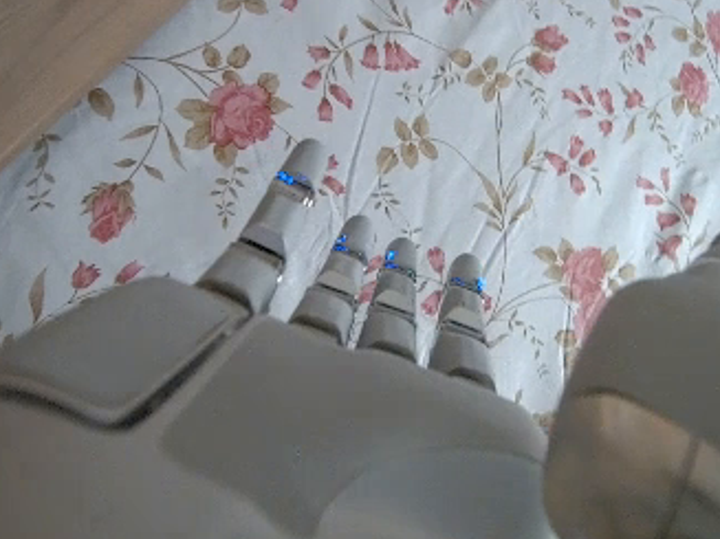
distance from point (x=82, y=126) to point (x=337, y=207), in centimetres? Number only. 20.8
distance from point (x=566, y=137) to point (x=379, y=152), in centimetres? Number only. 20.7
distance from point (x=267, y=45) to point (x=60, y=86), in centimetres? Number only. 16.5
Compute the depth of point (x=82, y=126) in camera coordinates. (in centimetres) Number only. 41.0
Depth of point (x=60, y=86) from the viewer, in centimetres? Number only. 36.8
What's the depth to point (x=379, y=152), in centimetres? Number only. 45.6
